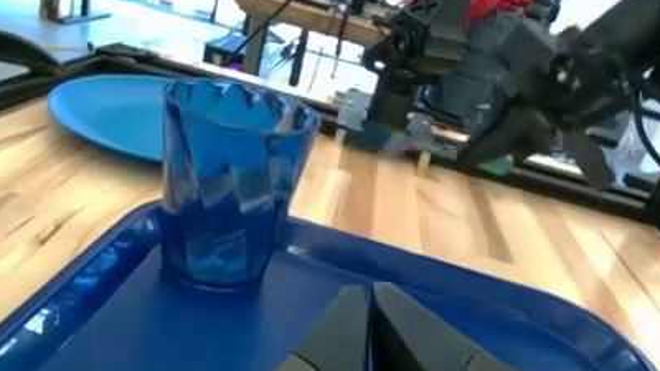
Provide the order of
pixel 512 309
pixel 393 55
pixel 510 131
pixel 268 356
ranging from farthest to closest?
pixel 393 55
pixel 510 131
pixel 512 309
pixel 268 356

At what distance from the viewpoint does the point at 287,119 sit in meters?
0.35

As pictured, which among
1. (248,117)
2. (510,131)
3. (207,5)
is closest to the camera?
(248,117)

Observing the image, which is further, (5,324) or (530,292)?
(530,292)

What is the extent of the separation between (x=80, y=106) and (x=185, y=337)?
325 mm

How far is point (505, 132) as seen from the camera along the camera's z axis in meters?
0.46

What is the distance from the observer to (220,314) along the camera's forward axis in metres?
0.31

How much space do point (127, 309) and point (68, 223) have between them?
99mm

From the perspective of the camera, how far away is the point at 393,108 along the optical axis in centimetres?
65.1

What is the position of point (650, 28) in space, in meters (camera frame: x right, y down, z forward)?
(0.242, -0.118, 0.412)

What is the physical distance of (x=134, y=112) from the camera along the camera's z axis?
1.852 feet

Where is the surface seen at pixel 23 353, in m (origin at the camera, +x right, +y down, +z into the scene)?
(-0.139, 0.076, 0.234)

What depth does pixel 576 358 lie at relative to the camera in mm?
369

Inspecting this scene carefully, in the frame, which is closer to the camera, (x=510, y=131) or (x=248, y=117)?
(x=248, y=117)

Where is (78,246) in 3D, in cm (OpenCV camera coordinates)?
(-16.1, 3.9, 33.6)

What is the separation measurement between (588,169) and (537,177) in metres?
0.26

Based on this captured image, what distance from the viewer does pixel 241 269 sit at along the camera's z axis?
0.33 meters

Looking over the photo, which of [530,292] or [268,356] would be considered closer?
[268,356]

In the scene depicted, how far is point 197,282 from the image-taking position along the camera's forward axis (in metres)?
0.33

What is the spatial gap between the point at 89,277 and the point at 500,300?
11.21 inches

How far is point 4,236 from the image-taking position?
32.5 cm

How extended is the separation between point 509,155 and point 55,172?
378mm

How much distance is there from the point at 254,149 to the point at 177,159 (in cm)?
4.5
